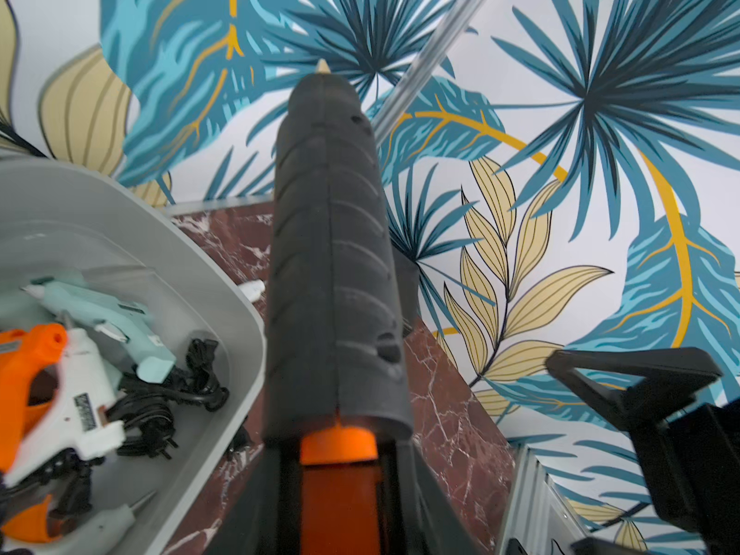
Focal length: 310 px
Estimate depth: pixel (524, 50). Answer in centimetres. Around 55.9 centimetres.
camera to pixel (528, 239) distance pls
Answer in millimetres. The camera is 632 millimetres from pixel (528, 239).
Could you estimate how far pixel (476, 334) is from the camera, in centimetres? The camera is 74.2 centimetres from pixel (476, 334).
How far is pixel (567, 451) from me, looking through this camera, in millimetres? Estimated at 706 millimetres.
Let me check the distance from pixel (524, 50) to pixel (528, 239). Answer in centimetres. Best guess: 30.7 centimetres.
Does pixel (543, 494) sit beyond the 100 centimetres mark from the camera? no
